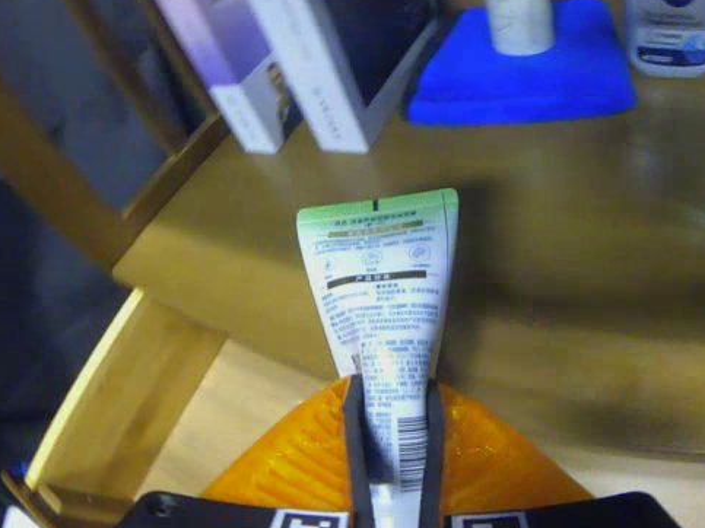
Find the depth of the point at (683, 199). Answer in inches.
~7.4 inches
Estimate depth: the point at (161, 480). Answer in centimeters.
~31.2 centimeters
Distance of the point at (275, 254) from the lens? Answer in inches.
~10.2 inches
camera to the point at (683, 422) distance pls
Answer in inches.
~5.4 inches
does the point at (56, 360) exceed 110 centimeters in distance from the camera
nope
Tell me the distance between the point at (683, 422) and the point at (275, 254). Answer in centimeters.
~21.6 centimeters
